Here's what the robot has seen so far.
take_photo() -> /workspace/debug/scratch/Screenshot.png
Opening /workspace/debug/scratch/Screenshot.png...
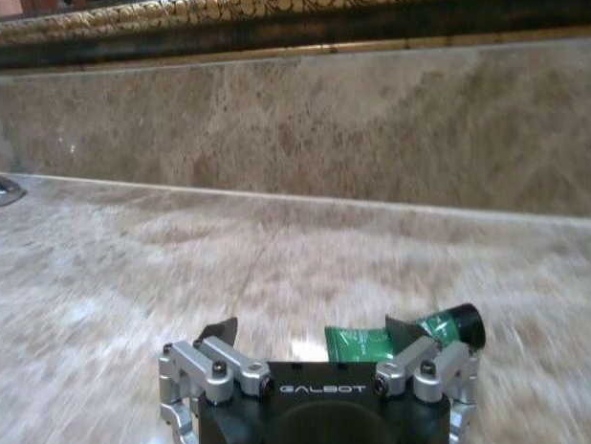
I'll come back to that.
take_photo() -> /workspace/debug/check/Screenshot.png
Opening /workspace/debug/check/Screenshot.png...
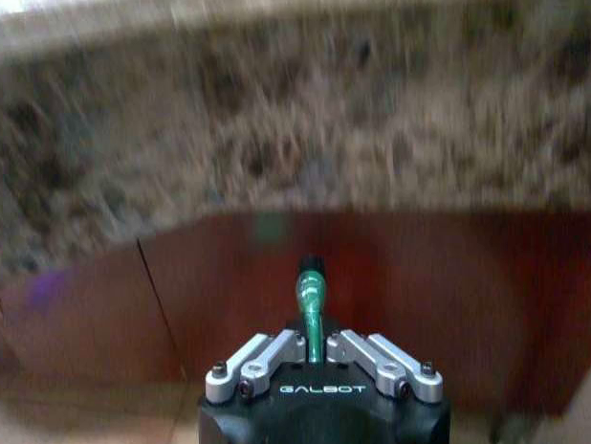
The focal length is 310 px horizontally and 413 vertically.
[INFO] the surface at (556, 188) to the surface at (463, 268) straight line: 125 mm
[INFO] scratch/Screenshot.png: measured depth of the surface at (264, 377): 123 mm
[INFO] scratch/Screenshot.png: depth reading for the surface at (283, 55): 333 mm
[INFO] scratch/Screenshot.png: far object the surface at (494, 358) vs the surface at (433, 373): the surface at (494, 358)
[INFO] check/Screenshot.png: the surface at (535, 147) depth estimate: 338 mm
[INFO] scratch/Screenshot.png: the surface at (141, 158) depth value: 447 mm
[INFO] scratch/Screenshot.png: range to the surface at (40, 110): 476 mm
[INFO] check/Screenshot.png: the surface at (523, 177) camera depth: 356 mm
